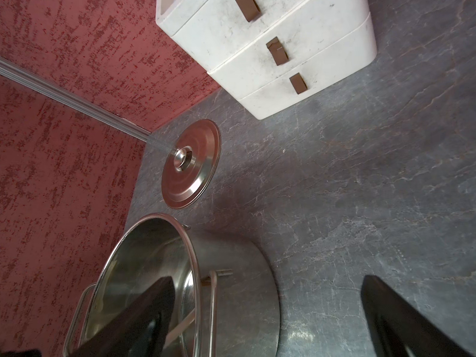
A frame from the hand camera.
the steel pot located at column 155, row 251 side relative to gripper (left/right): left
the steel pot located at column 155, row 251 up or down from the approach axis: down
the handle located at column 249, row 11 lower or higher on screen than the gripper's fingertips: higher
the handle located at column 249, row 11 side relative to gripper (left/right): left
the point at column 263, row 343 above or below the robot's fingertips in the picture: below
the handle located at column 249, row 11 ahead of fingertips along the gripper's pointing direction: 10.7 inches
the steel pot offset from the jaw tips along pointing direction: 8.0 inches
